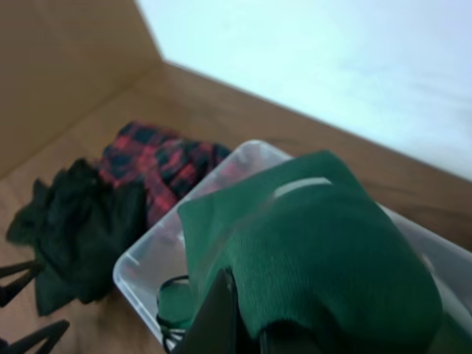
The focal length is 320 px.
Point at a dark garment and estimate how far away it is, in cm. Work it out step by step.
Pixel: (79, 222)
Edges: (36, 298), (104, 182)
Size in the image = sqrt((104 - 36)^2 + (298 - 182)^2) = 134 px
True size: about 23.1 cm
Distance = focal length * true size / size in the image = 320 * 23.1 / 134 = 55.2 cm
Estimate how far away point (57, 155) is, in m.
0.805
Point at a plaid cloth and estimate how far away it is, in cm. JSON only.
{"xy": [148, 155], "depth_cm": 66.3}
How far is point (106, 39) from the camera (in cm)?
84.5
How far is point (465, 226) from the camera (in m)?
0.467
